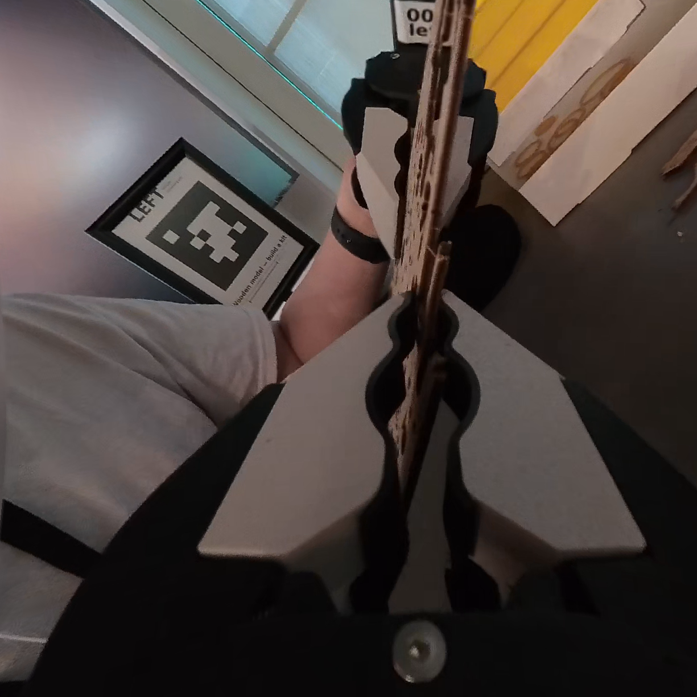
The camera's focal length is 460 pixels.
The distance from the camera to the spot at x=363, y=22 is 245.1 cm.
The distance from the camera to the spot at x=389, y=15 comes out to 240.8 cm.
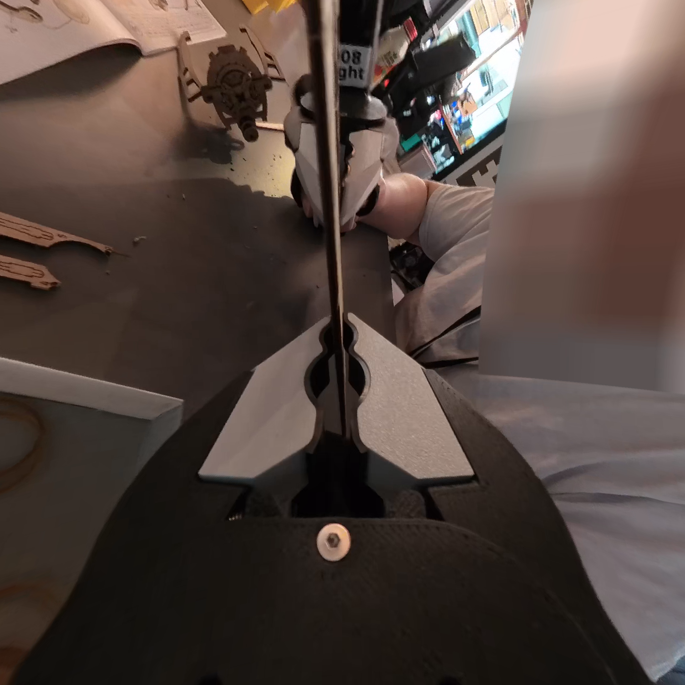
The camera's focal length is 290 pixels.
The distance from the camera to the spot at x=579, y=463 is 22.5 cm.
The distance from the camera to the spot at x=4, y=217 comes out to 11.6 cm.
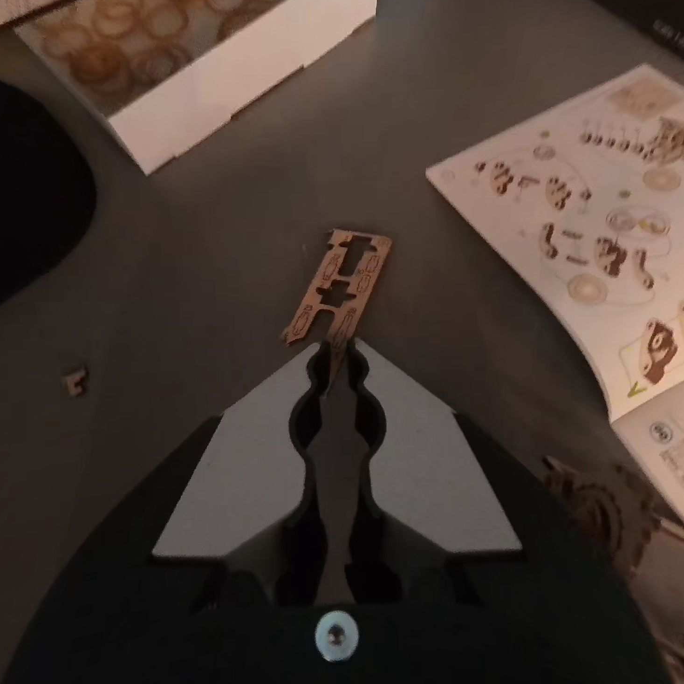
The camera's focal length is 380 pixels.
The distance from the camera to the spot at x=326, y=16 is 22.0 cm.
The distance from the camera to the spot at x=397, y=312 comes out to 17.9 cm.
